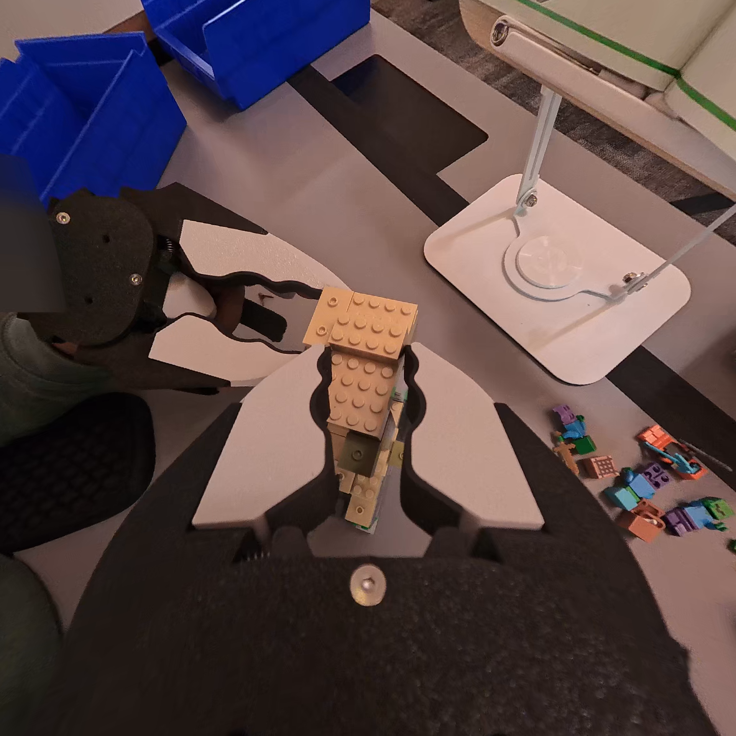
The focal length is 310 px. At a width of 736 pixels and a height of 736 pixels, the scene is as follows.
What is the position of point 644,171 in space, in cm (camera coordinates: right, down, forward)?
(105.5, -75.0, 117.6)

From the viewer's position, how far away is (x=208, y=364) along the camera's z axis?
154mm

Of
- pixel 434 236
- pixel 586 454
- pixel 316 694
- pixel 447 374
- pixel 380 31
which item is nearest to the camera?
pixel 316 694

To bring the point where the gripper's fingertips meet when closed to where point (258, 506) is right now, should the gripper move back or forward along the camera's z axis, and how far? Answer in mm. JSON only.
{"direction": "back", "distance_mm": 79}

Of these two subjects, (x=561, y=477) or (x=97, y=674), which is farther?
(x=561, y=477)

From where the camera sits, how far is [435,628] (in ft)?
0.147

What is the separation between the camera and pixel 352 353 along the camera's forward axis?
138mm

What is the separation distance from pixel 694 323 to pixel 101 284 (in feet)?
1.484

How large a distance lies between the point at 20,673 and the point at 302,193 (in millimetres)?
533

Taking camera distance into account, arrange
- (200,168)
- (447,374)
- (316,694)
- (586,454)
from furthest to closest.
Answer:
(200,168), (586,454), (447,374), (316,694)

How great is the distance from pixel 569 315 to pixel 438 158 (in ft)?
0.846

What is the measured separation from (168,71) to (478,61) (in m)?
1.610

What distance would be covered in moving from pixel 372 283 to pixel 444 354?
0.379 ft

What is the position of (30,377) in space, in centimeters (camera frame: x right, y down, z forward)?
(-24.1, 0.7, 22.1)

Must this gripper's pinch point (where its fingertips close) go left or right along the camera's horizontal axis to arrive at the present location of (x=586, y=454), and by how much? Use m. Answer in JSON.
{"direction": "right", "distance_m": 0.188}

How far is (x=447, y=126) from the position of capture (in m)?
0.409

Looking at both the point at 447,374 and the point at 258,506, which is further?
the point at 447,374

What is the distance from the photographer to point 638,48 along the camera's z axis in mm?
152

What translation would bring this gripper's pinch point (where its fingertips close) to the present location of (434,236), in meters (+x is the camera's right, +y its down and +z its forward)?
(0.076, -0.142, 0.209)

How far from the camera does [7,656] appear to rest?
24.5cm

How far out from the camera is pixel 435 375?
0.106 metres

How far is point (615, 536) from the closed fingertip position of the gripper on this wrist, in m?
0.105

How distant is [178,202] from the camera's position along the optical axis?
153 mm

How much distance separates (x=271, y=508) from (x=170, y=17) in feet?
2.546

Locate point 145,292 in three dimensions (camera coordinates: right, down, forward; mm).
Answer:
(-108, -37, 150)

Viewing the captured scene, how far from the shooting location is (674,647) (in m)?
0.218

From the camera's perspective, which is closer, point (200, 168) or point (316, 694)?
point (316, 694)
